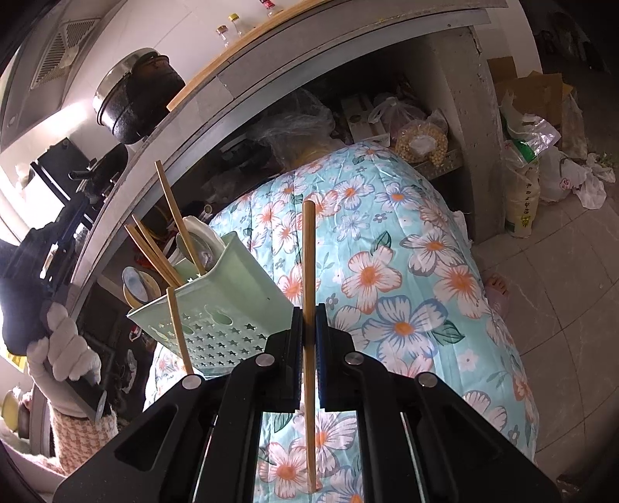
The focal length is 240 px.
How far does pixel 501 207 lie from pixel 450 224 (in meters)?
0.479

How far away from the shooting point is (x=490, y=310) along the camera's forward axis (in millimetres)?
178

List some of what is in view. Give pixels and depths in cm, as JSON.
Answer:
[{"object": "single wooden chopstick", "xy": [308, 293], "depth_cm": 11.2}, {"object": "floral turquoise quilted cloth", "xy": [406, 271], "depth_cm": 22.4}]

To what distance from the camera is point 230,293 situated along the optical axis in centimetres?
16.7

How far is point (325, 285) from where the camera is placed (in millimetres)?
280

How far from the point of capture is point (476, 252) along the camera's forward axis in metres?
0.654

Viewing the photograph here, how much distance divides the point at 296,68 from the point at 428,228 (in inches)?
12.76

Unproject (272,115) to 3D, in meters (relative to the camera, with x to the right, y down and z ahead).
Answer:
(-0.083, -0.337, 0.497)

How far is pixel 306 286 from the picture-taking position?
112 millimetres

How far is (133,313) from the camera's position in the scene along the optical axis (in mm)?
213

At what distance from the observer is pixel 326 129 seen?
51.8cm

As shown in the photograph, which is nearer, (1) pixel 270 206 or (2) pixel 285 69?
(2) pixel 285 69

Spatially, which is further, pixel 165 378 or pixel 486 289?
pixel 486 289

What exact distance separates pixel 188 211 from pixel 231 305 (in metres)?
1.099

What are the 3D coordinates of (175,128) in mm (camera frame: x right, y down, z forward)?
(-245, -239, 350)

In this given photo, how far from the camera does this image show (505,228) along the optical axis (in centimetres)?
60.7

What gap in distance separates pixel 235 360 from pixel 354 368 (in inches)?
7.97

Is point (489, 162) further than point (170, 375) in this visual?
Yes
